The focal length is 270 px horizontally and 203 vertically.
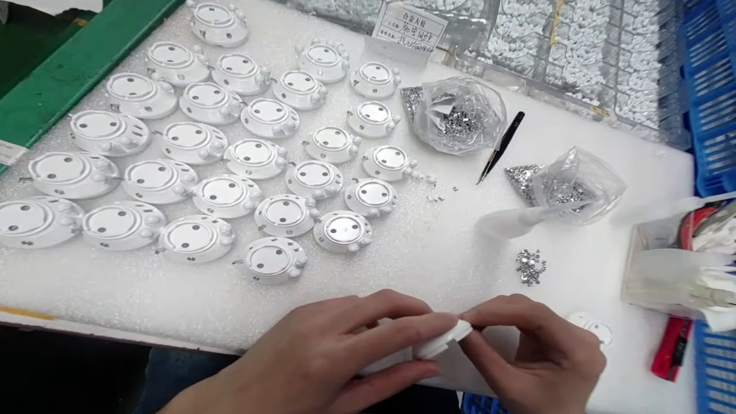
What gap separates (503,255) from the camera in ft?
0.738

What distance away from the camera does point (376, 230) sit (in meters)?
0.221

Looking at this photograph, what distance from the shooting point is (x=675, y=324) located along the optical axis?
0.211 meters

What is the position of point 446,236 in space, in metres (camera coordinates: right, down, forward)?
(0.068, 0.034, 0.226)

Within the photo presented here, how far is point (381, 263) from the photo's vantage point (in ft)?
0.689

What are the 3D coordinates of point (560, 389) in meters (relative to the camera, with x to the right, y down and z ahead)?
(0.105, 0.132, 0.124)

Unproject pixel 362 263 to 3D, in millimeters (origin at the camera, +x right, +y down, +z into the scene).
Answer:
(-4, 59, 208)

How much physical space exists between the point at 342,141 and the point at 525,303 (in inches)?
7.85

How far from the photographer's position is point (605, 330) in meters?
0.191

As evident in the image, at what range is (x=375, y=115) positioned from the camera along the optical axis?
0.244 metres

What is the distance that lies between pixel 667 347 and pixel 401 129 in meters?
0.359

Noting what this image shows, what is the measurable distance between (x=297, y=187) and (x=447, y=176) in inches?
5.21

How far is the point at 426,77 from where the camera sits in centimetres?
30.2

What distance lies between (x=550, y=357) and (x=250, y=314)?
191 millimetres

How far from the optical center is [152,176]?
0.198 meters

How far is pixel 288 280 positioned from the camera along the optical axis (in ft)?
0.637

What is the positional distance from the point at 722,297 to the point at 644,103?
0.366 meters

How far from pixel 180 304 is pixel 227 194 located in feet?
0.333
